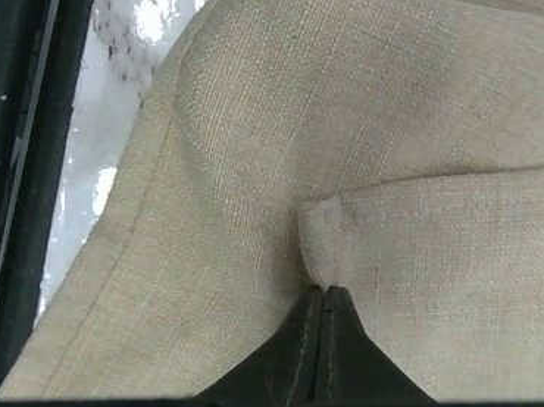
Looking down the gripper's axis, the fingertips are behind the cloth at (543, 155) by 0.03 m.
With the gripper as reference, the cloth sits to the right.
